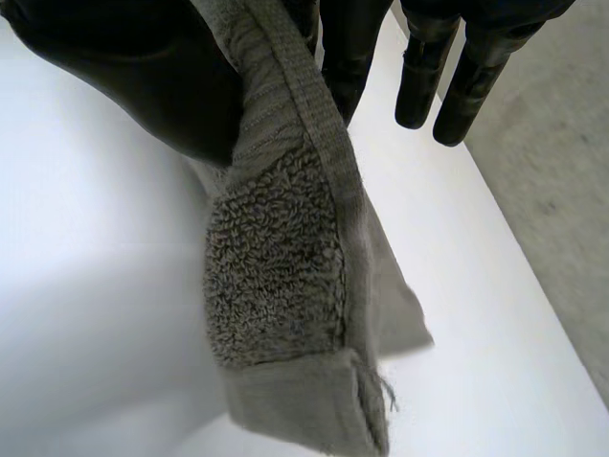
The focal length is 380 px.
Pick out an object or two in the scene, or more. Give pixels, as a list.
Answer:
- towel (277, 267)

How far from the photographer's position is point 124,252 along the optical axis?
11.47 inches

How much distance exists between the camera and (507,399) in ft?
1.563

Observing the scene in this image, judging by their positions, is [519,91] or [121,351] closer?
[121,351]

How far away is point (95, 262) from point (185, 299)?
0.071 meters

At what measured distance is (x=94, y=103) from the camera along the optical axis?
330 millimetres

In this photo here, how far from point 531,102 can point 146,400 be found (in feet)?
2.400

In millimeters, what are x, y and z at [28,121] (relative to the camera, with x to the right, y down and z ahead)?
(-221, -86, 296)

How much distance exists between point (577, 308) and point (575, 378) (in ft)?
0.375

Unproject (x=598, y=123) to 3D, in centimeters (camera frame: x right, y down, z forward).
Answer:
(46.5, -16.7, 59.3)

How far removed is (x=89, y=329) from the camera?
257mm

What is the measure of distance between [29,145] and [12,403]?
7.36 inches

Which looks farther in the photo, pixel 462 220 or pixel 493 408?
pixel 462 220

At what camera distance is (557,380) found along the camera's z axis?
1.839 ft

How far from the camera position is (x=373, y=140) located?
56.6 centimetres

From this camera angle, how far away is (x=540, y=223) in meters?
0.662

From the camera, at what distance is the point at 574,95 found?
613mm

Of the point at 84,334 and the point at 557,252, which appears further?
the point at 557,252
